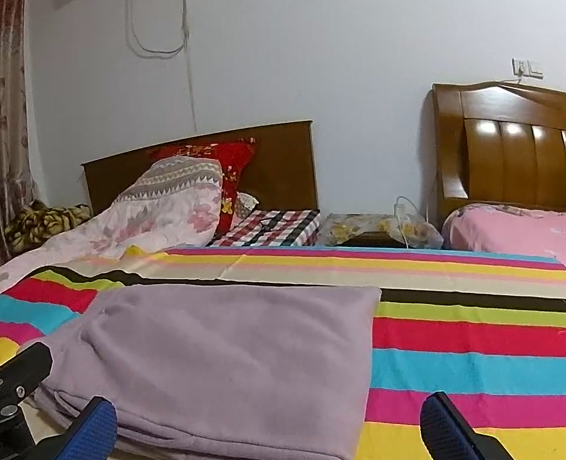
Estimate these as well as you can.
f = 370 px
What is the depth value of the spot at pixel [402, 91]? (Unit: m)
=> It's 1.69 metres away.
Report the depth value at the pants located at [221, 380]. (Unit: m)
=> Around 0.25 metres.
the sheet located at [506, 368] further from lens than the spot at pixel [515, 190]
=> no
